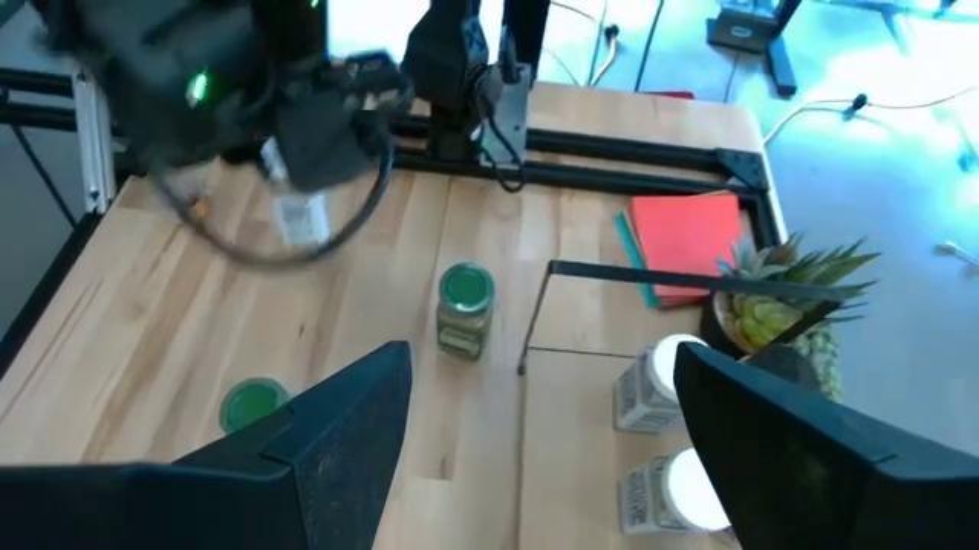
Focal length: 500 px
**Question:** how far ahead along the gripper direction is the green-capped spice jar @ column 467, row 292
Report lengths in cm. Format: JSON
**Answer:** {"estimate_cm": 26.8}

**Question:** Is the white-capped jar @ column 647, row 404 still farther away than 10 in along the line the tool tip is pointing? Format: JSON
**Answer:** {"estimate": false}

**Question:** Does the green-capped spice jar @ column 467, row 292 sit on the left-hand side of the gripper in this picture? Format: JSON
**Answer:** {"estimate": true}

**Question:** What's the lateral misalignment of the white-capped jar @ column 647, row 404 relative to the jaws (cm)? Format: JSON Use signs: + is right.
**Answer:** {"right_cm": 9.3}

